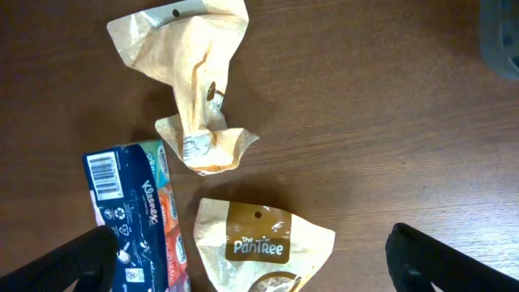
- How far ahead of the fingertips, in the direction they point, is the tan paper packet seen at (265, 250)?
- 131 millimetres
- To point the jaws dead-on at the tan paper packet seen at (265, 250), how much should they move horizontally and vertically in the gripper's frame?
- 6 millimetres right; 149 millimetres down
